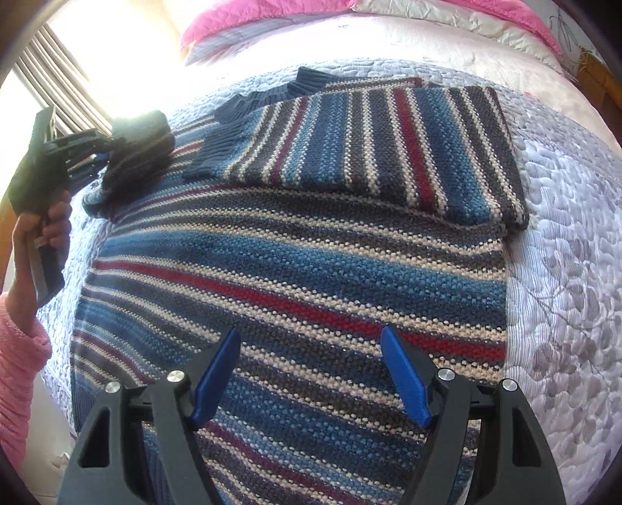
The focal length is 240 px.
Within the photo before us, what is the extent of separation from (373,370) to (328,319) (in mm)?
42

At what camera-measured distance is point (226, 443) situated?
123 mm

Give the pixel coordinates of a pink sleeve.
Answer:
[20, 389]

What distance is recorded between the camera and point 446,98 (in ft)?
0.567

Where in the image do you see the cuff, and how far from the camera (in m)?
[136,152], 0.239 m

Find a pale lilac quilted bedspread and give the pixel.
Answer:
(564, 253)

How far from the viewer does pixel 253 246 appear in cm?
18.1

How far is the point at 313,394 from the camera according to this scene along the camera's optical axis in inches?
4.99

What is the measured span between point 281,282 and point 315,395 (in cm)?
7.8

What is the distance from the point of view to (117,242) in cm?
26.8

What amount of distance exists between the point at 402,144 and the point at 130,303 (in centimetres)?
31.6

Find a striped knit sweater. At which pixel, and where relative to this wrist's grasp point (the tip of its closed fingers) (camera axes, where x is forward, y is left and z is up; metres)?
(296, 272), offset (0.034, 0.011, 0.031)

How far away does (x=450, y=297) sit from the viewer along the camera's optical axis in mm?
126

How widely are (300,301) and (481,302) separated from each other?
11.7 cm

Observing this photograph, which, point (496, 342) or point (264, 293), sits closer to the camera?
point (496, 342)

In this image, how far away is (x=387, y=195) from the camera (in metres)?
0.165

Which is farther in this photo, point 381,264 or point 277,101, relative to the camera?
point 277,101

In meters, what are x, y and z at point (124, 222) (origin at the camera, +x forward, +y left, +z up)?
(0.289, 0.295, 0.066)

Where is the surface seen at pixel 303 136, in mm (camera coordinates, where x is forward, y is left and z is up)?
(210, 7, 126)

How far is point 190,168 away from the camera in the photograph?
26.6 centimetres

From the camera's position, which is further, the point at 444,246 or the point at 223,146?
the point at 223,146
